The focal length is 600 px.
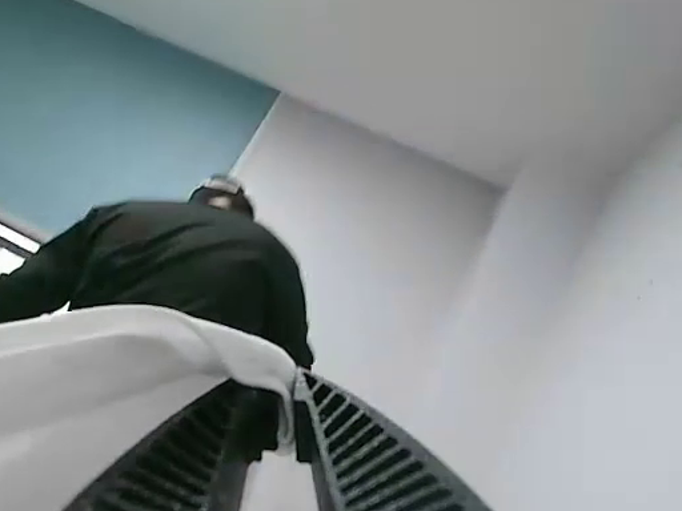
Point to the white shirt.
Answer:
(48, 386)

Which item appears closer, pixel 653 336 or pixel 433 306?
pixel 653 336

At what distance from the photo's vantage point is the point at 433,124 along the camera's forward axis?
7.383 ft

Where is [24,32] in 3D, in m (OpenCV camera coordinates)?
(-1.376, -0.970, 2.622)

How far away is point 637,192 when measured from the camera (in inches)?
69.96

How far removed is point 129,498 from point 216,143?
2467 millimetres

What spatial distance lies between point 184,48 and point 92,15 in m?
0.454

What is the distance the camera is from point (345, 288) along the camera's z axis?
7.106 feet

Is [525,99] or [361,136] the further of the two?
[361,136]

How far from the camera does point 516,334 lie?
1856 millimetres

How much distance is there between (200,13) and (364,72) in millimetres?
729

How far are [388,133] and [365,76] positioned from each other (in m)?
0.266

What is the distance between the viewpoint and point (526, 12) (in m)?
1.727

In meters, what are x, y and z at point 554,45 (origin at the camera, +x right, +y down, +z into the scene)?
(0.606, -0.595, 1.763)

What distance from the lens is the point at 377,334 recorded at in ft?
6.856

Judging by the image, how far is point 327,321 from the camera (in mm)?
2111

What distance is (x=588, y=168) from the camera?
2.058 meters

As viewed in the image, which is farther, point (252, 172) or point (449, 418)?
point (252, 172)
